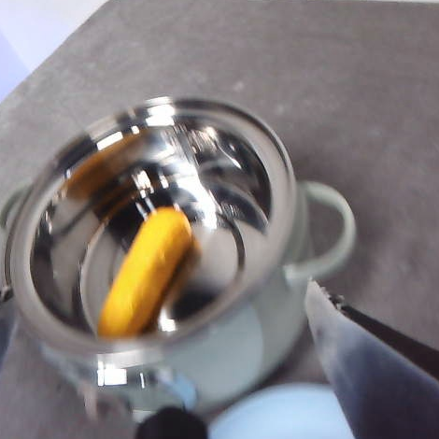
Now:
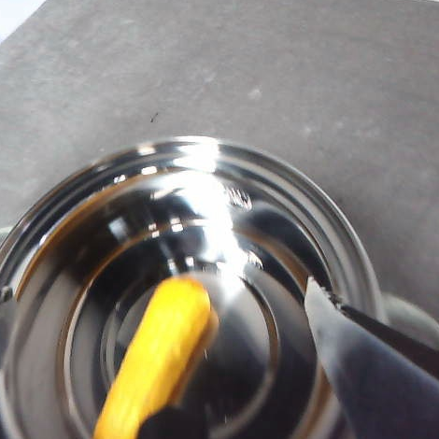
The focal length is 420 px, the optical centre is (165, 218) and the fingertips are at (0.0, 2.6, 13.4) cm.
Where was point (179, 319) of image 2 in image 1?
[163, 233]
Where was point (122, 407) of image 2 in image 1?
[120, 294]
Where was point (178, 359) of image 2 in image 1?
[164, 263]
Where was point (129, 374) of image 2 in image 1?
[126, 273]
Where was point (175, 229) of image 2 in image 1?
[164, 185]
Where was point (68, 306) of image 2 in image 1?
[87, 238]
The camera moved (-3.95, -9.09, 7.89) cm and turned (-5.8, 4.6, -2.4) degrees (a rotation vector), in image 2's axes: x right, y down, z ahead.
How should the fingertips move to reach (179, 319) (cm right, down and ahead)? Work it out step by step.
Match in image 1: (163, 233)
Lens distortion: small
Without the rotation = (163, 233) rotated by (5.8, -4.6, 2.4) degrees = (129, 190)
Parallax in y = 190 - 319 = -129 px
Pixels from centre = 190 - 218 = -28 px
Depth = (focal length · move down - pixels from centre · move ahead) / parallax = (420 · (-9.09) - (-28) · 7.89) / (-129) = (-3817.8 - (-220.92)) / (-129) = -3596.88 / (-129) = 27.9 cm
Right of the camera = (x - centre x) · depth / focal length = (179 - 165) · 27.9 / 420 = 0.9 cm
Down from the camera = (y - centre y) · depth / focal length = (319 - 218) · 27.9 / 420 = 6.7 cm
Offset = (right, down, depth) - fingertips = (0.9, 6.7, 27.9) - (0.0, 2.6, 13.4) = (0.9, 4.1, 14.5) cm
Would closing now pinch that exact spot? no
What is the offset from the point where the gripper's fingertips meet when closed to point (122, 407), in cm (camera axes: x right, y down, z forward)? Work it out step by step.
Match in image 1: (120, 294)
Lens distortion: small
Without the rotation = (120, 294) rotated by (5.8, -4.6, 2.4) degrees = (84, 249)
Parallax in y = 249 - 407 = -158 px
Pixels from centre = 249 - 218 = 31 px
Depth = (focal length · move down - pixels from centre · move ahead) / parallax = (420 · (-9.09) - 31 · 7.89) / (-158) = (-3817.8 - 244.59) / (-158) = -4062.39 / (-158) = 25.7 cm
Right of the camera = (x - centre x) · depth / focal length = (122 - 165) · 25.7 / 420 = -2.6 cm
Down from the camera = (y - centre y) · depth / focal length = (407 - 218) · 25.7 / 420 = 11.6 cm
Offset = (right, down, depth) - fingertips = (-2.6, 11.6, 25.7) - (0.0, 2.6, 13.4) = (-2.6, 9.0, 12.3) cm
Would closing now pinch that exact spot? no
